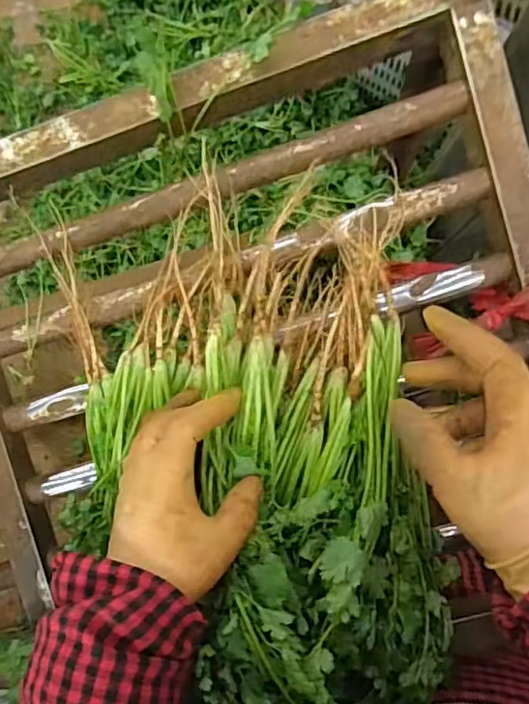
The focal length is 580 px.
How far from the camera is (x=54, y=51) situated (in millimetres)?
1326

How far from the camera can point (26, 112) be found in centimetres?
131.3

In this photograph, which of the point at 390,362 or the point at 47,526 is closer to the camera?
the point at 390,362

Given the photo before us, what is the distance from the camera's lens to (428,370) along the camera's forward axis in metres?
0.368

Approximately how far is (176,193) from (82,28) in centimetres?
107.3

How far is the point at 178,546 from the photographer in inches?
12.66

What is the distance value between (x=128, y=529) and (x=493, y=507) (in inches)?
8.05

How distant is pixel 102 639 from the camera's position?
29.1 cm

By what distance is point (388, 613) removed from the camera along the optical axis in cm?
36.3

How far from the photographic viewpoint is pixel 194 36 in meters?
1.218

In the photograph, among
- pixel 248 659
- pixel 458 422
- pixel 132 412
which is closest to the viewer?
pixel 248 659

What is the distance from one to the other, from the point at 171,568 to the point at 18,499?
0.174 meters

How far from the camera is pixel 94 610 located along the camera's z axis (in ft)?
0.967

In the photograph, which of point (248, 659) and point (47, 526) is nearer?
point (248, 659)

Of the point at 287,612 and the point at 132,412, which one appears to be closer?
the point at 287,612

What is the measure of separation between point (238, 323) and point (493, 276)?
0.591 ft

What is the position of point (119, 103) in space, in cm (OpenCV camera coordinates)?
(-10.5, -17.0, 44.5)

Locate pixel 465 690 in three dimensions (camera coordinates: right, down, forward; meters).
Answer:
(0.142, 0.242, 0.384)

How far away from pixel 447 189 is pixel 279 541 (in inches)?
10.49

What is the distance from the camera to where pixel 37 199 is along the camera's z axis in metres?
1.268

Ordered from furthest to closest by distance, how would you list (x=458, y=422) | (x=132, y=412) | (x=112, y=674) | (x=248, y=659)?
(x=132, y=412) → (x=458, y=422) → (x=248, y=659) → (x=112, y=674)

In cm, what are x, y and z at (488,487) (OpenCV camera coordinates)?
(11.5, 7.3, 29.8)

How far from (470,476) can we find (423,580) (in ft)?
0.399
